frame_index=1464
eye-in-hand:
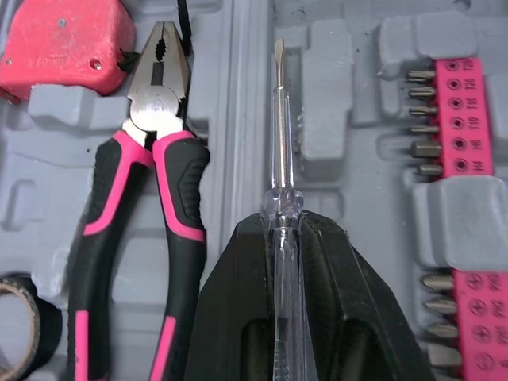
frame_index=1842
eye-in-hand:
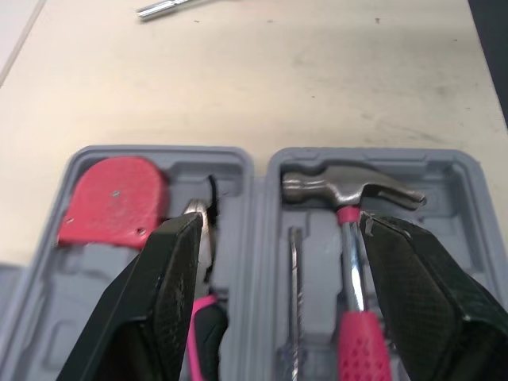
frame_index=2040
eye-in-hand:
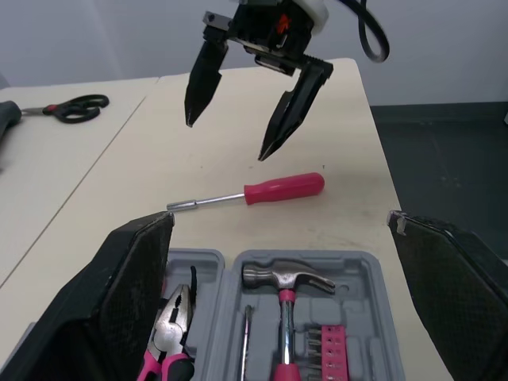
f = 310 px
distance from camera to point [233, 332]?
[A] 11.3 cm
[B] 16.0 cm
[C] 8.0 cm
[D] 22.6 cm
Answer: D
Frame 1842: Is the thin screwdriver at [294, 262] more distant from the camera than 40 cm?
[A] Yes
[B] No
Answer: B
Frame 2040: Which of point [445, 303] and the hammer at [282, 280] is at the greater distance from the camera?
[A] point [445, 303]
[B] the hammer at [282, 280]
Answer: B
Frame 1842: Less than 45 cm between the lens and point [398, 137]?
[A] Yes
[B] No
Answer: A
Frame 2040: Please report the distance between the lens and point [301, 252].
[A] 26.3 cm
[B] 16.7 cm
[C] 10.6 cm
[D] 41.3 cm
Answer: A
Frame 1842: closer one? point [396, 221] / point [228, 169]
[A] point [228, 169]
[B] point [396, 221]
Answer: B
